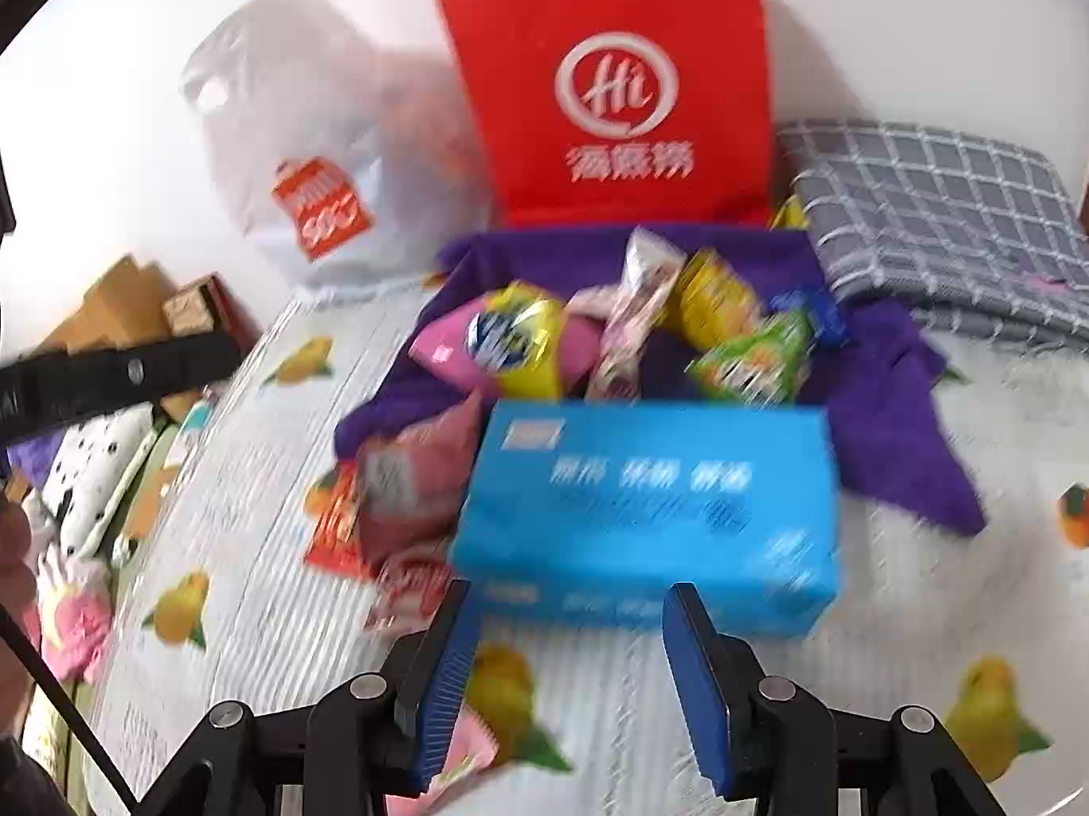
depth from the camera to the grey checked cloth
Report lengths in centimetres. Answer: roughly 27.7cm
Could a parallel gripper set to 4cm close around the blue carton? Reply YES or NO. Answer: NO
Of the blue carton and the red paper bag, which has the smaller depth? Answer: the blue carton
